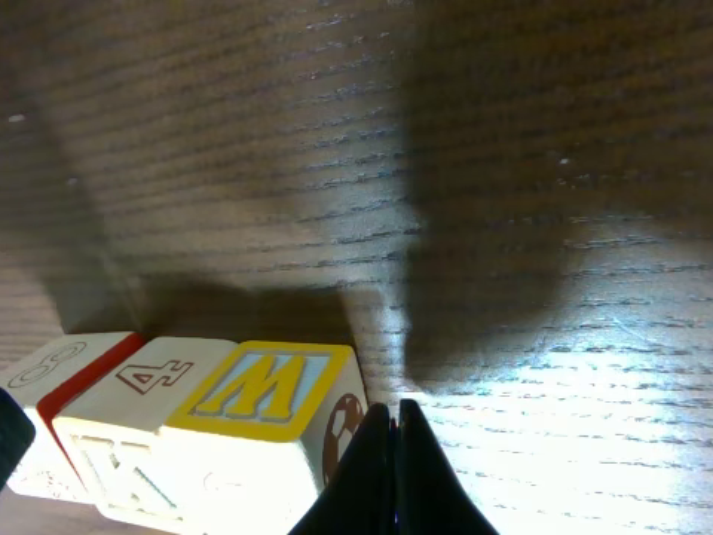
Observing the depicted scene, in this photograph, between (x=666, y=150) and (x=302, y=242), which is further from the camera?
(x=302, y=242)

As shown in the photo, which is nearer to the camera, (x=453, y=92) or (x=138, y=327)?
(x=453, y=92)

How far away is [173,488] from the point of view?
98 mm

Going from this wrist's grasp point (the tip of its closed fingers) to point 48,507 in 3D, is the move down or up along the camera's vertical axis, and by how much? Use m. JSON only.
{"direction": "down", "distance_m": 0.057}

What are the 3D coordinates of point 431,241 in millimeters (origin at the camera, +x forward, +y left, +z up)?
(89, -14, 5)

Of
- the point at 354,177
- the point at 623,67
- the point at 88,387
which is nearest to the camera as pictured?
the point at 623,67

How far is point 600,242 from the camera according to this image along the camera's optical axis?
7.8 cm

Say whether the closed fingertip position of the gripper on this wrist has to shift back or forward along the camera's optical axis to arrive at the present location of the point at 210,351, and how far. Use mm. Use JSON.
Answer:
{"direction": "forward", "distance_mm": 19}

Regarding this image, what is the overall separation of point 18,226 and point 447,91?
114 millimetres

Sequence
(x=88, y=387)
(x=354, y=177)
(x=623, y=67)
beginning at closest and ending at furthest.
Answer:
(x=623, y=67)
(x=354, y=177)
(x=88, y=387)

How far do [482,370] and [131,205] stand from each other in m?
0.09

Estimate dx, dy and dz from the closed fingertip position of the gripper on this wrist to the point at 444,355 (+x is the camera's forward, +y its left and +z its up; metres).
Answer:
(0.003, -0.013, 0.016)

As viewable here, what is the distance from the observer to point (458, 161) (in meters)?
0.08

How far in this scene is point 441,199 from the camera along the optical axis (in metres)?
0.09

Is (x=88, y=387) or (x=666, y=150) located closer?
(x=666, y=150)

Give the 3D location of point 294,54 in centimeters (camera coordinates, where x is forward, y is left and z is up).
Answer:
(8.3, 1.0, 3.7)

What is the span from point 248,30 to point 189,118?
0.02 meters

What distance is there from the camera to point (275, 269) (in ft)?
0.34

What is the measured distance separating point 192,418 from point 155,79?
0.07 metres

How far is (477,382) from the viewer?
0.322 feet

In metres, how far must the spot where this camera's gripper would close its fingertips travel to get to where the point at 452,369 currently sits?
0.02

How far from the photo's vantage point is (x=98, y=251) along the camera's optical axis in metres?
0.12

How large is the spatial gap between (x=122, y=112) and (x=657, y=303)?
10.8cm

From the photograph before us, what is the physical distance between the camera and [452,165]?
0.267ft

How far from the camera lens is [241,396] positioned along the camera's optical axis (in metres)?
0.10

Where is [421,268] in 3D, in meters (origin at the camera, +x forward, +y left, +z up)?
(0.092, -0.012, 0.000)
